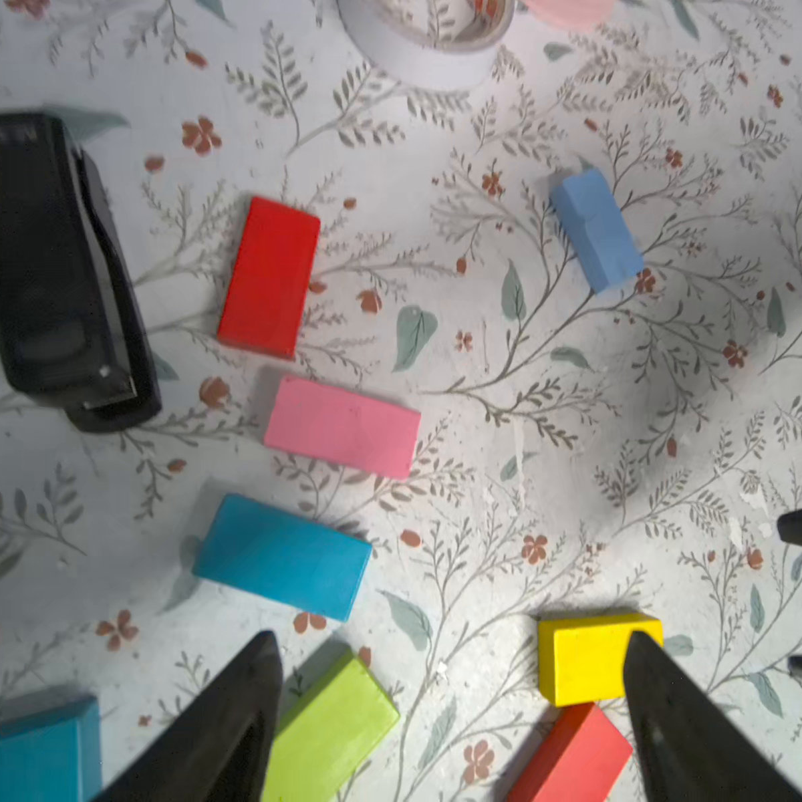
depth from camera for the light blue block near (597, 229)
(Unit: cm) 24.7 cm.
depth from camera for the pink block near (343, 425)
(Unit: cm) 18.7 cm.
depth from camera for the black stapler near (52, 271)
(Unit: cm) 13.7 cm.
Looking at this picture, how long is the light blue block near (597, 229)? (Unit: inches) 2.5 in.
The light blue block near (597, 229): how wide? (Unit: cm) 3.3 cm.
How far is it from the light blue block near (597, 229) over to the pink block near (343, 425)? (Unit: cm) 17.0 cm.
